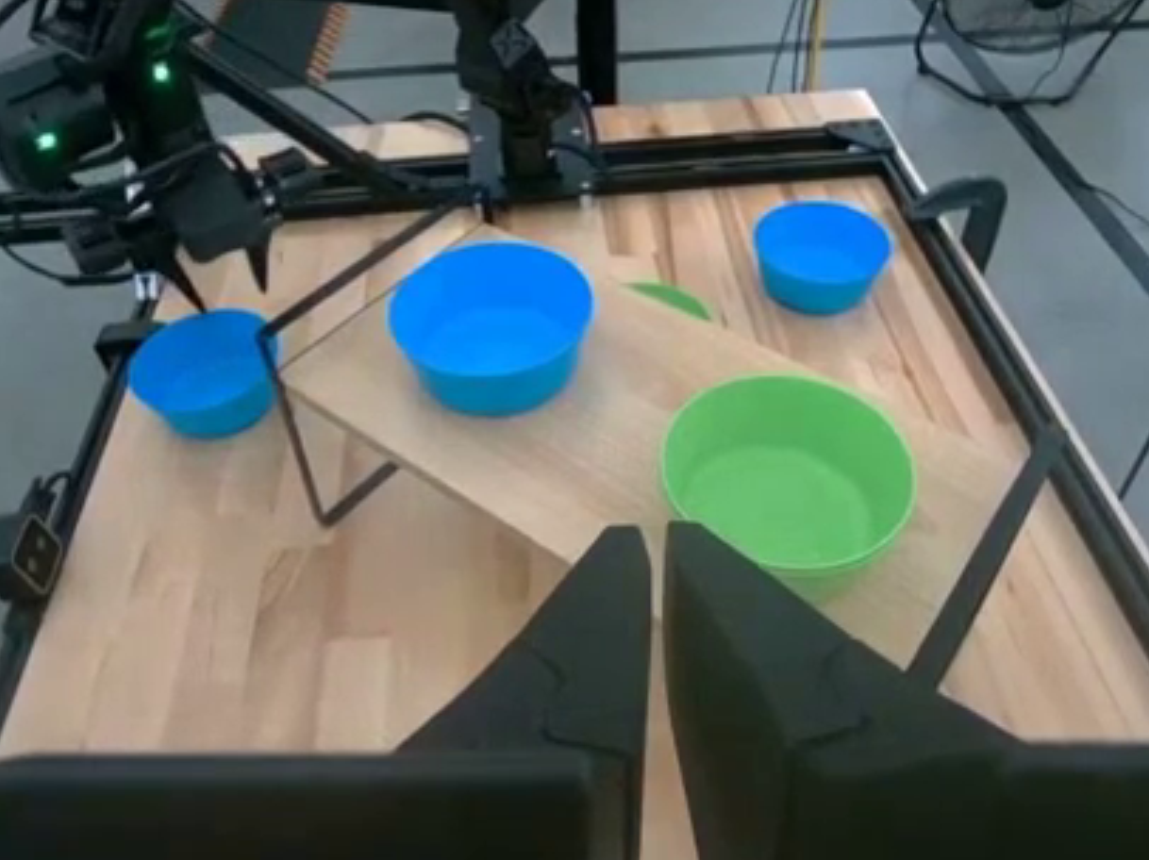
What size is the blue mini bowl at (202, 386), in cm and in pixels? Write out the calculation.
Physical span ~ 10.1 cm
Opposite edges: (132, 387), (263, 366)
Apparent span = sqrt((263 - 132)**2 + (387 - 366)**2) = 133 px
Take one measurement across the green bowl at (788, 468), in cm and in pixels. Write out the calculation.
Physical span ~ 11.6 cm
Opposite edges: (689, 406), (895, 535)
Apparent span = sqrt((895 - 689)**2 + (535 - 406)**2) = 243 px
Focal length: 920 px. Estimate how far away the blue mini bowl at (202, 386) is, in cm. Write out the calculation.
Depth = focal length * physical span / apparent span = 920 * 10.1 / 133 = 69.9 cm
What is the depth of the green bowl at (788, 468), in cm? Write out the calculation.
Depth = focal length * physical span / apparent span = 920 * 11.6 / 243 = 43.9 cm
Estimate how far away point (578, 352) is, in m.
0.575
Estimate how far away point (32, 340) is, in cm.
210.6
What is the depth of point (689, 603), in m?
0.087
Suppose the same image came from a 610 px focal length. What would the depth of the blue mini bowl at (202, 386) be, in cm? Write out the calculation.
Depth = focal length * physical span / apparent span = 610 * 10.1 / 133 = 46.3 cm
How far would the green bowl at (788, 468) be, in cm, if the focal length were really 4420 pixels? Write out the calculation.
Depth = focal length * physical span / apparent span = 4420 * 11.6 / 243 = 211.0 cm
